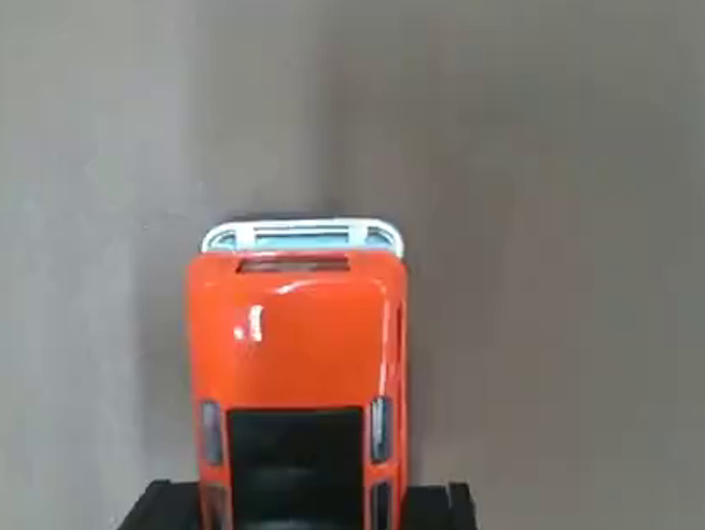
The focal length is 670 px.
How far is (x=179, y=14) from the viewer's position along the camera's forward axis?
172 mm

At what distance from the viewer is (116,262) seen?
0.590 feet

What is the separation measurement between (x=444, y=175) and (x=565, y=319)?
0.054 m

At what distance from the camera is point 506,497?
0.649 feet

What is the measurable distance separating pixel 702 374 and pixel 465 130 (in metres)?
0.102

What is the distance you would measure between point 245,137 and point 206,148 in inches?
0.41

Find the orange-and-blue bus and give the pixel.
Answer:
(297, 439)

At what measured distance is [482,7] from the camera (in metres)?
0.177

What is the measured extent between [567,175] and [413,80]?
0.050 m

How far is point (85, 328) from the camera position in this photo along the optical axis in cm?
18.2

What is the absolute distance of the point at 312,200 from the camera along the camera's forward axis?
18.1cm

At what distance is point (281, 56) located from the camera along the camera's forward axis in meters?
0.175

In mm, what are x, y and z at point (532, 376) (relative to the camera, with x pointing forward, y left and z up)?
(193, -52, -32)

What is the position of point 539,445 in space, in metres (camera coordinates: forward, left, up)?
(0.196, -0.055, -0.054)

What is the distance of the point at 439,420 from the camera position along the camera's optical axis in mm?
193
